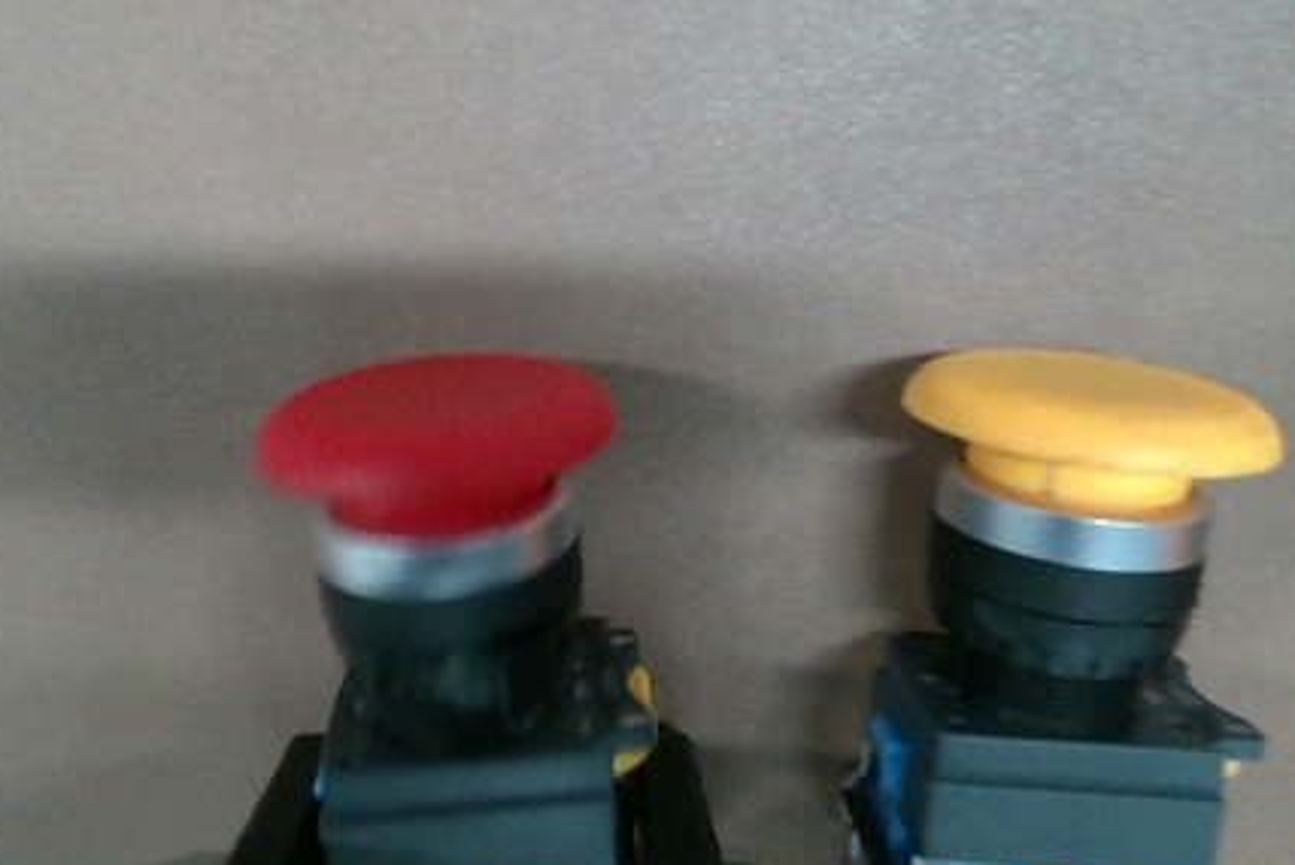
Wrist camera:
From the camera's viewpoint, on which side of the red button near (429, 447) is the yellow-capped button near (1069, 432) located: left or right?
right

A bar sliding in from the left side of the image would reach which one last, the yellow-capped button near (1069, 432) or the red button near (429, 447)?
the yellow-capped button

